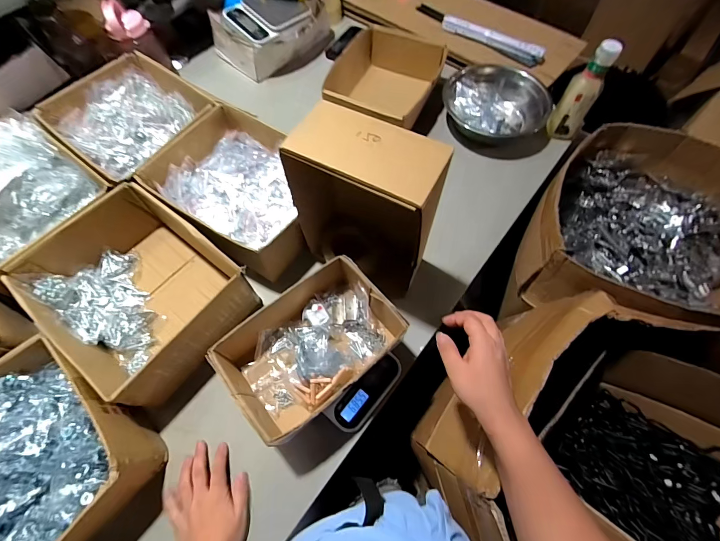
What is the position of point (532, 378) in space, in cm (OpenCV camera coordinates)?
(23.7, 14.8, 46.2)

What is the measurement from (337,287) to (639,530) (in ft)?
1.880

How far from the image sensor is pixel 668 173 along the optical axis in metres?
0.898

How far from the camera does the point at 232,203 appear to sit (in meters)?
0.696

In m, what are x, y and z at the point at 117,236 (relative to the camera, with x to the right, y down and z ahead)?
(-0.488, -0.069, 0.677)

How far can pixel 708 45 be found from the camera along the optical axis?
1.829m

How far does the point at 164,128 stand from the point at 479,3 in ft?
3.292

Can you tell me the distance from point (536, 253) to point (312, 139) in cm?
54.1

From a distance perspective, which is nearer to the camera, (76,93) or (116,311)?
(116,311)

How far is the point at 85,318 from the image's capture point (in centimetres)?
58.6

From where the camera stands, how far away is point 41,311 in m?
0.543

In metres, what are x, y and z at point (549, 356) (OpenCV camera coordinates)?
(0.261, 0.118, 0.462)

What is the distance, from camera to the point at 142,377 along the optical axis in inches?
19.10

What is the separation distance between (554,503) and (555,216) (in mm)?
538

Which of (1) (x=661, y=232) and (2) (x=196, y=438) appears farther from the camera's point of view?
(1) (x=661, y=232)

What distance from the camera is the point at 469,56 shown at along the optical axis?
0.985 meters

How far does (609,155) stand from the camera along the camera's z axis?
869mm

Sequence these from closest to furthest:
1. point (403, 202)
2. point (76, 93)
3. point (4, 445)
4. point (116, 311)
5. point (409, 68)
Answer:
point (403, 202) → point (4, 445) → point (116, 311) → point (76, 93) → point (409, 68)

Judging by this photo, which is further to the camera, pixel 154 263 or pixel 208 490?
pixel 154 263

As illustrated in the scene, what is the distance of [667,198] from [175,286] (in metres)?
1.162

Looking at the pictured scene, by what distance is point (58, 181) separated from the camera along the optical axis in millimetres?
667

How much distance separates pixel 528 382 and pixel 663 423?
0.334 m

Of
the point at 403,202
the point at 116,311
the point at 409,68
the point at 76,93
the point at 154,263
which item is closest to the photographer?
the point at 403,202
